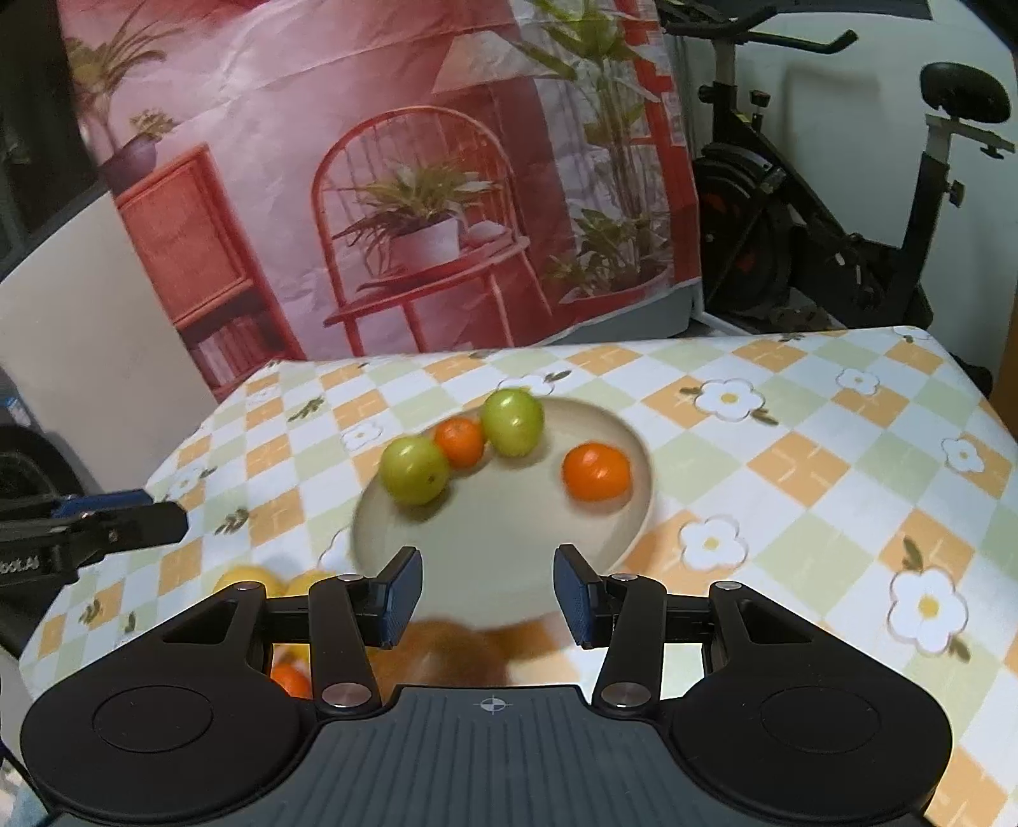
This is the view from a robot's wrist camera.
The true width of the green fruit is 2 inches.
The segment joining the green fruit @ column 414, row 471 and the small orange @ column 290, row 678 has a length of 6 inches.
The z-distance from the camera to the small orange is 9 inches.
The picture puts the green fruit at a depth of 12 inches.
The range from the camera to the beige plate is 11 inches.
